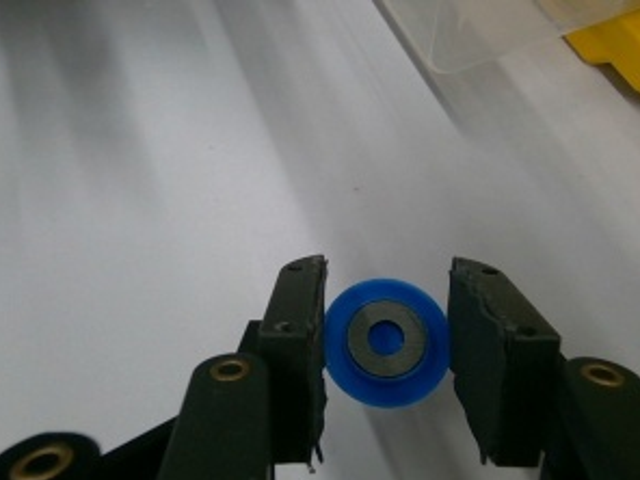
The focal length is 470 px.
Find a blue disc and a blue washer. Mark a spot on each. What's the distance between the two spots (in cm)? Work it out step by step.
Blue disc: pixel (383, 316), depth ≈ 8.8 cm
Blue washer: pixel (383, 392), depth ≈ 8.4 cm
Difference in the image plane ≈ 1.3 cm
Depth difference = 8.8 − 8.4 = 0.4 cm
Straight-line distance = √(difference in the image plane² + depth difference²) = √(1.3² + 0.4²) = 1.4 cm
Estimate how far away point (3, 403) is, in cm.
13.9
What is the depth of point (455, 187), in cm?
16.5
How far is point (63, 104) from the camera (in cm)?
18.7
